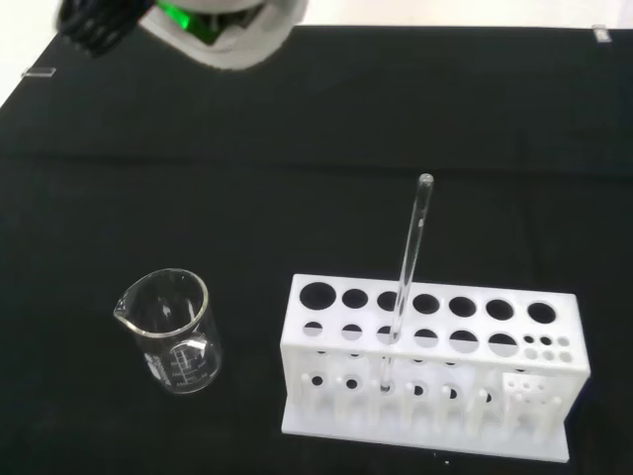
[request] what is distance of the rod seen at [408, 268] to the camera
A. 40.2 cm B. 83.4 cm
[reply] A. 40.2 cm
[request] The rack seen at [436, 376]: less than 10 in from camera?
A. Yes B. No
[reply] B. No
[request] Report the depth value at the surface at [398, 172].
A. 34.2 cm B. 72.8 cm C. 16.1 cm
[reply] B. 72.8 cm
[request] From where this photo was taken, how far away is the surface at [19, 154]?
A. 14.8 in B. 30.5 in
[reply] B. 30.5 in
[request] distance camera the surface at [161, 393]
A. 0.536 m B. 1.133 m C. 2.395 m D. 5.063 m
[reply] A. 0.536 m
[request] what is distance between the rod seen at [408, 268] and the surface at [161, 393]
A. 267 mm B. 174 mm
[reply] A. 267 mm
